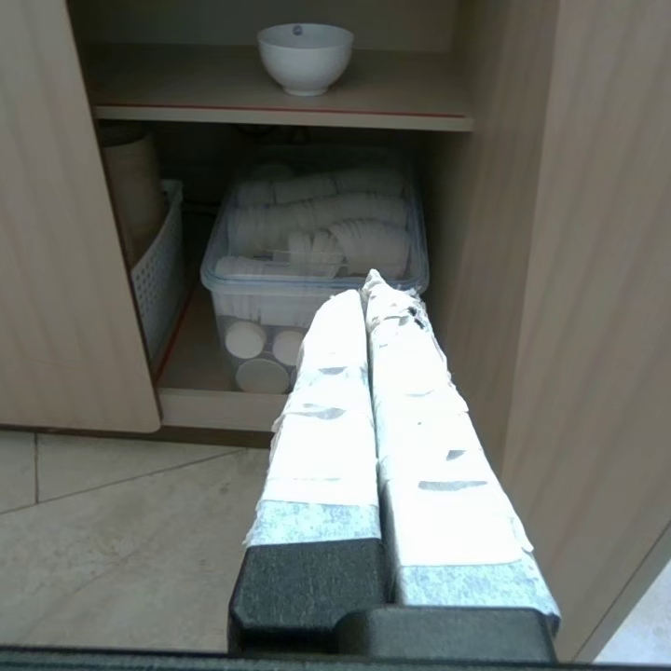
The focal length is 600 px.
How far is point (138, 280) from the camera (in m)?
0.87
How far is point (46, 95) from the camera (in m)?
0.59
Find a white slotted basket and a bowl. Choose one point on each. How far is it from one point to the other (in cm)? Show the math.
White slotted basket: pixel (157, 273), depth: about 94.3 cm
Bowl: pixel (298, 54), depth: about 69.1 cm
Offset in the image plane: about 32.1 cm
Depth offset = 94.3 - 69.1 = 25.2 cm
Straight-line distance = sqrt(offset in the image plane^2 + depth offset^2) = sqrt(32.1^2 + 25.2^2) = 40.8 cm
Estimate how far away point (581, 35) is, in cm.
39.2
